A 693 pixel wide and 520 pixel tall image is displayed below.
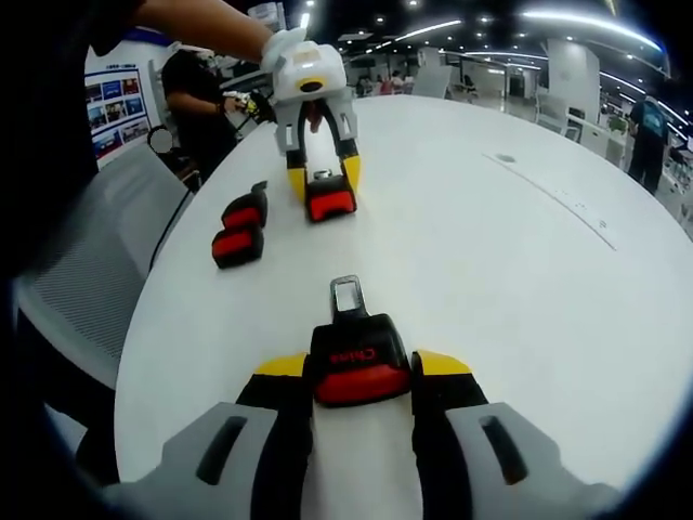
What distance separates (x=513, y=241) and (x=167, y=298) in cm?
36.1

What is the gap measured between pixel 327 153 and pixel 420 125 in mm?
294

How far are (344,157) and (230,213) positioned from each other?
0.484 feet

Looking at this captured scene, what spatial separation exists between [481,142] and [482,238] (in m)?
0.341

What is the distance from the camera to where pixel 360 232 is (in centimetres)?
21.4

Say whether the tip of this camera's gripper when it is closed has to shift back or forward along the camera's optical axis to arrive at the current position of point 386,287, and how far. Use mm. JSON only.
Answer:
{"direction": "forward", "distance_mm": 37}

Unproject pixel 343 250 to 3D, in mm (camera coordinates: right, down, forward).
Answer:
(-8, -5, 199)

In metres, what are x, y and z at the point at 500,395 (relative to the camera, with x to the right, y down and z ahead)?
(0.082, 0.078, 0.090)

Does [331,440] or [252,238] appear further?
[252,238]

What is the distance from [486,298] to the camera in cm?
13.9

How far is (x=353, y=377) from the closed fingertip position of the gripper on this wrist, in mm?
30

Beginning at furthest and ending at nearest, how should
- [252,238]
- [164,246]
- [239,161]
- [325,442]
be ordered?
[239,161]
[164,246]
[252,238]
[325,442]

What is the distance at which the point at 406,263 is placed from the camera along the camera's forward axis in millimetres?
176

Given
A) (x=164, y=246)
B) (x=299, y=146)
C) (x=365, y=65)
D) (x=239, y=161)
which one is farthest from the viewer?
(x=365, y=65)

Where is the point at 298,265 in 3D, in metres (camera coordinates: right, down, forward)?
(-0.048, 0.008, 0.194)

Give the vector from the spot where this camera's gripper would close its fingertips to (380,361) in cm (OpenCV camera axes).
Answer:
(0.9, -1.2, -2.6)

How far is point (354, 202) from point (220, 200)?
274mm

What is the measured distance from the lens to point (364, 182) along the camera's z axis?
0.961ft

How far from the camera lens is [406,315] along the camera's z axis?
0.469 feet

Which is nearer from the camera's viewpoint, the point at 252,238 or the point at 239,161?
the point at 252,238

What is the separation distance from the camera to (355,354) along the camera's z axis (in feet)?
0.340

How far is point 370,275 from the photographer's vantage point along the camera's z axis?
0.570 feet

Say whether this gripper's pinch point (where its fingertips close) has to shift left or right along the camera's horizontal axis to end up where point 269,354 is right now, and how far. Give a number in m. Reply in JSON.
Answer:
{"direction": "left", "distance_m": 0.060}

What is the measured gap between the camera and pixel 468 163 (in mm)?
307

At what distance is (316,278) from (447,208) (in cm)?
15.1

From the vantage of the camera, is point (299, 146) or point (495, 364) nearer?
point (495, 364)

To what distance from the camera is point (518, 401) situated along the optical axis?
8.3 centimetres
